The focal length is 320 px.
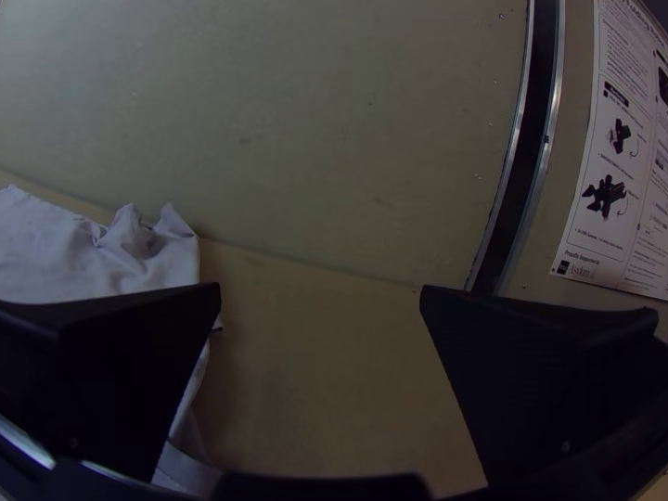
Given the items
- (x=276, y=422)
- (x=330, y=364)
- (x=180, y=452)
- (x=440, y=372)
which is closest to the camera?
(x=180, y=452)

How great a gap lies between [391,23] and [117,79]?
546mm

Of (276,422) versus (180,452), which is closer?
(180,452)

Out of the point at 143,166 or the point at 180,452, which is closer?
the point at 180,452

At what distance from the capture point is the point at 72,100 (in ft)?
1.488

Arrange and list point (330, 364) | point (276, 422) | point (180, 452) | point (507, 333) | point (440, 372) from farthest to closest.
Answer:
point (440, 372)
point (330, 364)
point (276, 422)
point (180, 452)
point (507, 333)

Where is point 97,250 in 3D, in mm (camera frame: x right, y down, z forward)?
(-324, 11, 353)

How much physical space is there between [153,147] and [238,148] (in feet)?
0.565

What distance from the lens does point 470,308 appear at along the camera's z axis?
8.1cm

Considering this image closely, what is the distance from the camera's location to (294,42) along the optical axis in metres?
0.467

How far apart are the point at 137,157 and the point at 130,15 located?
313mm

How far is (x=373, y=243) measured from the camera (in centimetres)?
58.4

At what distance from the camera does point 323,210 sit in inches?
22.02

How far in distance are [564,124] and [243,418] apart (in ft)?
2.467

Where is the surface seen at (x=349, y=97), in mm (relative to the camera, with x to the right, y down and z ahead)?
(28, -262, 505)

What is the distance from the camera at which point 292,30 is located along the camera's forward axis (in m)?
0.459

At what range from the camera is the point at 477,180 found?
562mm

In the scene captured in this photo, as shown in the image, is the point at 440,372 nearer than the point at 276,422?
No

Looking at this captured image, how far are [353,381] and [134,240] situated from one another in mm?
336

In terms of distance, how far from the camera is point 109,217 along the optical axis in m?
0.477

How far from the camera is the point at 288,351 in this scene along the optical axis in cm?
32.0

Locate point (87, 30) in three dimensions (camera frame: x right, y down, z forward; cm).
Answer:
(-53.7, -45.9, 40.5)

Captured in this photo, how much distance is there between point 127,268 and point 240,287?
0.157 meters
